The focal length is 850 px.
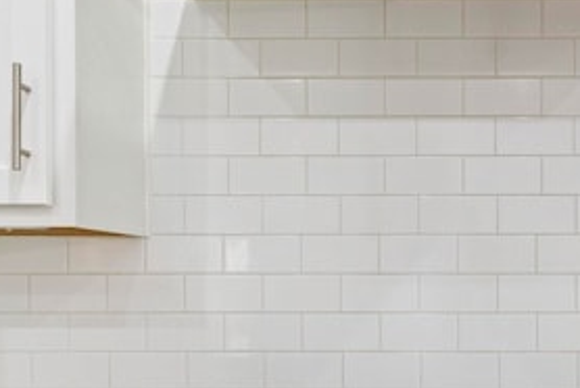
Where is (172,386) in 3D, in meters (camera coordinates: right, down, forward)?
(-0.24, 0.40, 1.76)

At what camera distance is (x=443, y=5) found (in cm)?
175

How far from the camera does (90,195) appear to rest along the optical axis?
5.04 ft

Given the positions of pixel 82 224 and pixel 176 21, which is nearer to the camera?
pixel 82 224

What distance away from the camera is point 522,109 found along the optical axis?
1701 millimetres

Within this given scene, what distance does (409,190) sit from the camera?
172cm

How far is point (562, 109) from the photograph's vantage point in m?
1.69

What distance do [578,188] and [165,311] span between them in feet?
2.89

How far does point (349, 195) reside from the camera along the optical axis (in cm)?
174

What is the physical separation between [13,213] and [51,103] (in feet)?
0.62

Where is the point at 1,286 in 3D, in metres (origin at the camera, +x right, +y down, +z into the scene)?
(-0.58, 0.20, 1.82)

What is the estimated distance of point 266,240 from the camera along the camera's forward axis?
5.76ft

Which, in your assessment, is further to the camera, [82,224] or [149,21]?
[149,21]

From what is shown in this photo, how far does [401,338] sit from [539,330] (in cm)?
28

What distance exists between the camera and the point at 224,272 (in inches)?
69.5

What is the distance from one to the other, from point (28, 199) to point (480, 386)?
91 centimetres

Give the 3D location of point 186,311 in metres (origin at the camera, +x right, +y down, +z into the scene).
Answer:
(-0.21, 0.24, 1.77)

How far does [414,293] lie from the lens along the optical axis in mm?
1698

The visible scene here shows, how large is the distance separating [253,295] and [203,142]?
327 mm

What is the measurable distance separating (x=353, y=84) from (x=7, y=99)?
25.8 inches
